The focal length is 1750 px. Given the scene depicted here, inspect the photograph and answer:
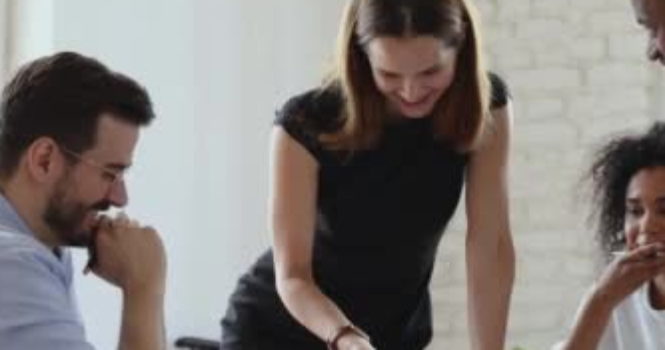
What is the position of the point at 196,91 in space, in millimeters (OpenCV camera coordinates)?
(-396, -245, 5144)

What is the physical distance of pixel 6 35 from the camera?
15.6ft

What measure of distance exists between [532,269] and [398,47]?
2719mm

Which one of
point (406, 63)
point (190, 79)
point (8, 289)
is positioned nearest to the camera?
point (8, 289)

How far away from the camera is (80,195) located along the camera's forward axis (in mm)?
2276

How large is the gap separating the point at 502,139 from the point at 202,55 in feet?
8.11

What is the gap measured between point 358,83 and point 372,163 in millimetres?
133

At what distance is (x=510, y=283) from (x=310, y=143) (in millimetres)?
395

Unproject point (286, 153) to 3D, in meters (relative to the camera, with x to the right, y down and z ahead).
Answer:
(-0.07, -0.03, 2.75)

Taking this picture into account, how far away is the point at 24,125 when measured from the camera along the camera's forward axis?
227cm

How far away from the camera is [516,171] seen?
5.28 metres

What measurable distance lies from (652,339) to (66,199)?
1.12 m

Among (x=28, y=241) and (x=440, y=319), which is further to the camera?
(x=440, y=319)

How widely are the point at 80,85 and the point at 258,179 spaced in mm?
3030

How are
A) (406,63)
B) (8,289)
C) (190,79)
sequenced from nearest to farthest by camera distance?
1. (8,289)
2. (406,63)
3. (190,79)

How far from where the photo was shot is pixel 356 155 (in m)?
2.76

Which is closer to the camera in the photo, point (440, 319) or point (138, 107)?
point (138, 107)

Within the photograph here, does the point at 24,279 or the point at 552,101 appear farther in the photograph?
the point at 552,101

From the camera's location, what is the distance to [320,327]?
2.57m

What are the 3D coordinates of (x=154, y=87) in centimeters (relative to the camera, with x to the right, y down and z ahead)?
(-50, -25, 499)

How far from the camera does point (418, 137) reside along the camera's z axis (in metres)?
2.78

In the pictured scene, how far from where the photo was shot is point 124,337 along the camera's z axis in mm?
2259

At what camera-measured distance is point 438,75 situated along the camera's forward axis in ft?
8.58
